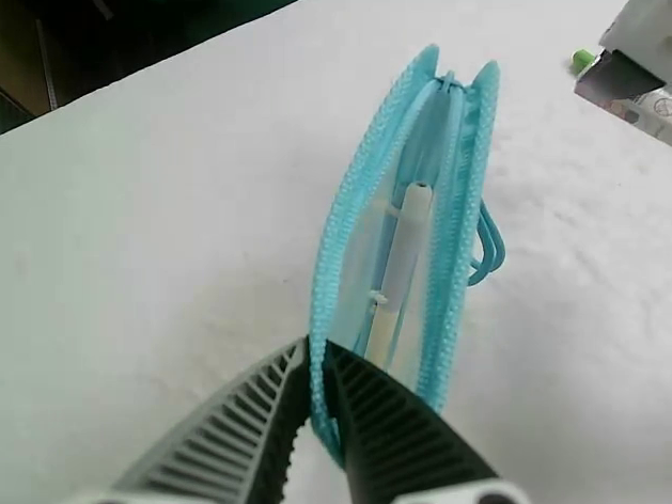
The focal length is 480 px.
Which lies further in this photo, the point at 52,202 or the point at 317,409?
the point at 52,202

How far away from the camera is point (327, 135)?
33.6 centimetres

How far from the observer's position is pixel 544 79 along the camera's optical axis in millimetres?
325

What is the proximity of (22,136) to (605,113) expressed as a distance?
41.7 centimetres

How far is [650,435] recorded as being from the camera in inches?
9.95

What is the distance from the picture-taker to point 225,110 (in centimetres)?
35.2

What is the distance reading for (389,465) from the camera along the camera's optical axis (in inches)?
3.34

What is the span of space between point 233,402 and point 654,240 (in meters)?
0.28

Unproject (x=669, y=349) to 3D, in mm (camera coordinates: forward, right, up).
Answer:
(266, 180, -53)

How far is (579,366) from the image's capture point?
10.60 inches

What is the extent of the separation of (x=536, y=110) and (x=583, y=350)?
0.15 meters

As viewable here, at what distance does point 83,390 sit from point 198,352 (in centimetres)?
7.8

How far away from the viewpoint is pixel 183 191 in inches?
13.38

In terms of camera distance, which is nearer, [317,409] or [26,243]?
[317,409]

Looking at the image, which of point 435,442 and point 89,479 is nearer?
point 435,442

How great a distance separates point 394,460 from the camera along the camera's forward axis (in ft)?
0.28

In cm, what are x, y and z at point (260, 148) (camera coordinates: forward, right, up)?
(34.1, -5.3, 7.3)
